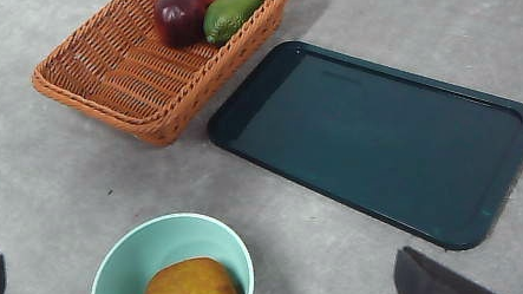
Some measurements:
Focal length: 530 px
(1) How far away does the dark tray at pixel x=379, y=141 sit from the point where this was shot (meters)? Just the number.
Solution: 0.484
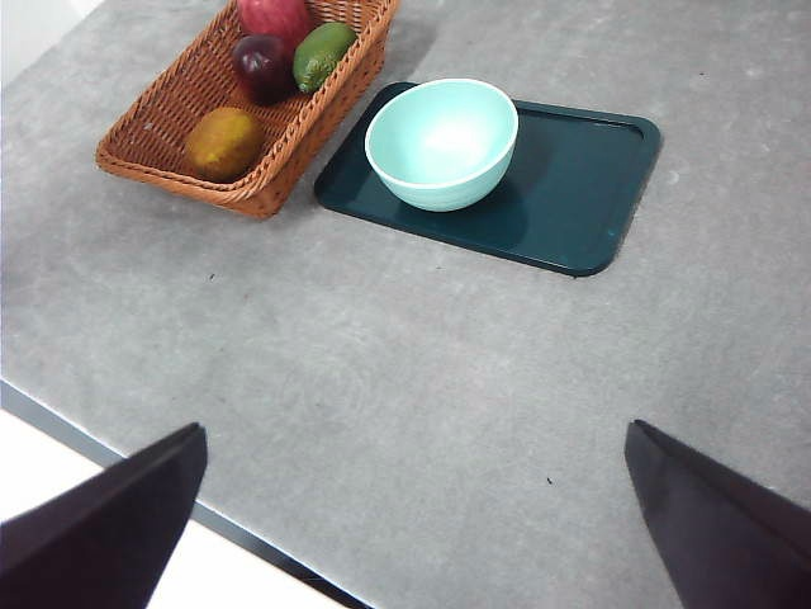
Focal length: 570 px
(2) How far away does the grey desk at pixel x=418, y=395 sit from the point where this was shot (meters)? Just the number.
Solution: 0.392
